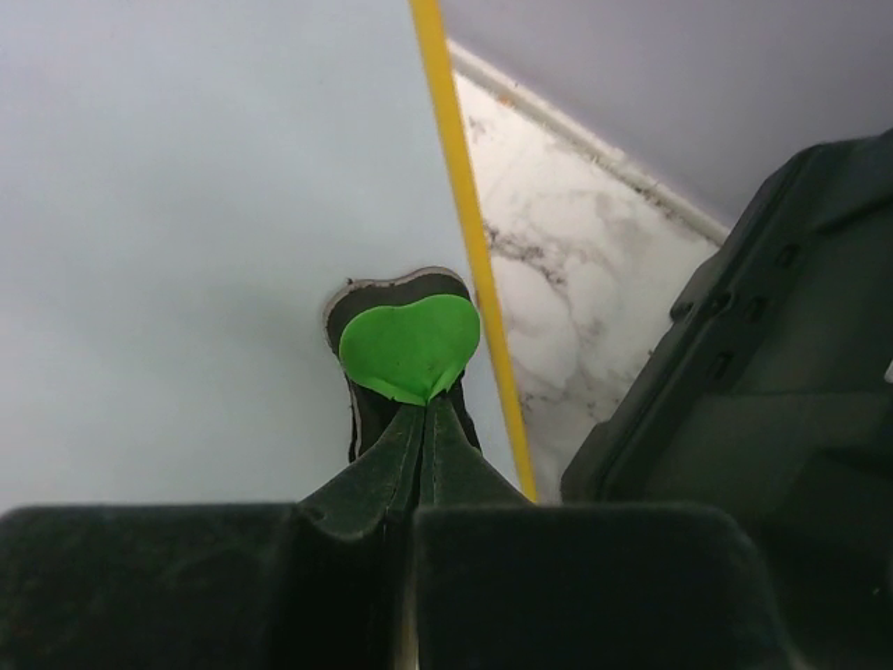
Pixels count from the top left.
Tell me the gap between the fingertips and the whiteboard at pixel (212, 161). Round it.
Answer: 8 centimeters.
